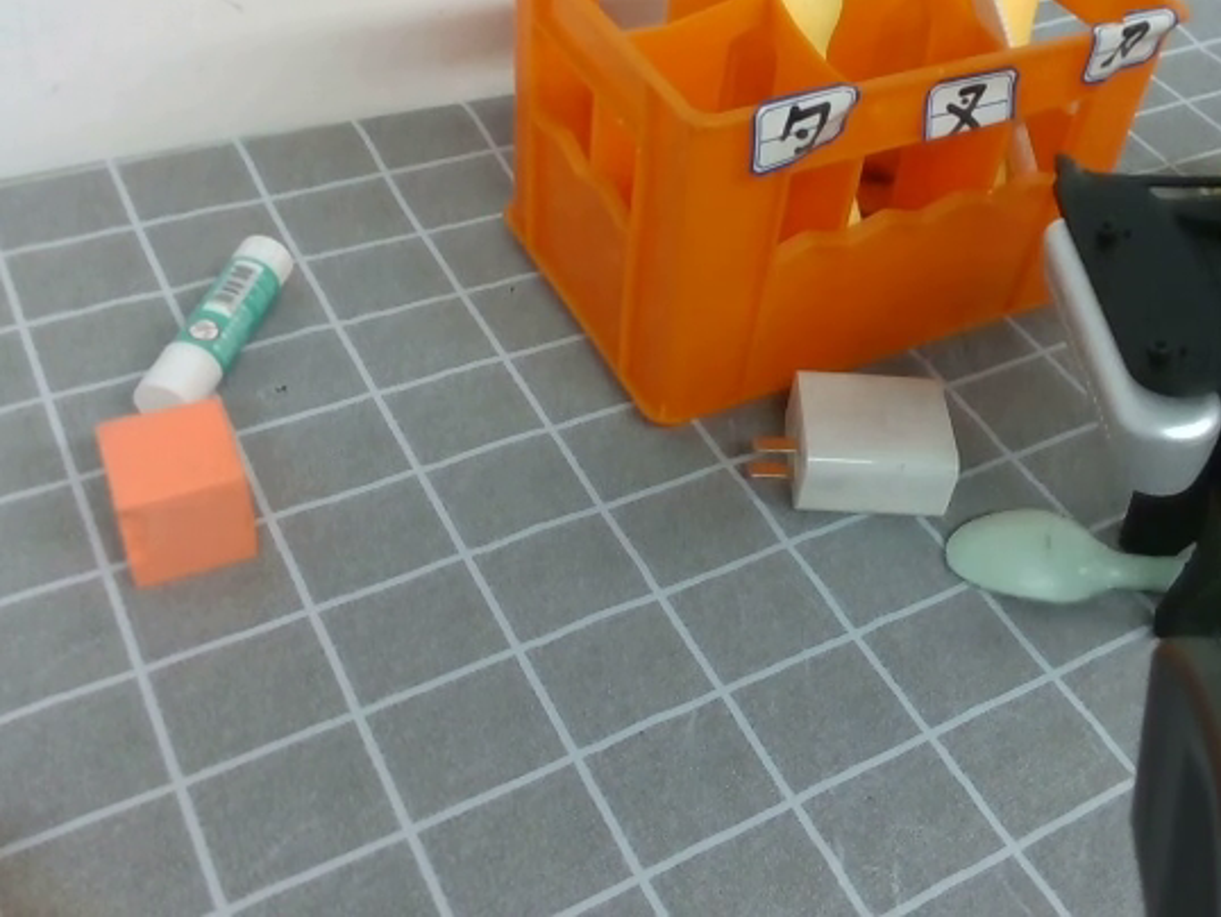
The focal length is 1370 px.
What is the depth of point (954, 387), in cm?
53.2
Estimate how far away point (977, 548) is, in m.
0.469
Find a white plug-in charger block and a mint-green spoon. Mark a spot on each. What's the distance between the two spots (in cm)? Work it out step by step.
White plug-in charger block: pixel (870, 446), depth ≈ 46.5 cm
Mint-green spoon: pixel (1022, 552), depth ≈ 46.7 cm
Offset across the image ≈ 6.3 cm
Depth offset = 46.7 - 46.5 = 0.2 cm
Straight-line distance = √(offset across the image² + depth offset²) = √(6.3² + 0.2²) = 6.3 cm
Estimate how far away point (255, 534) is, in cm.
42.6
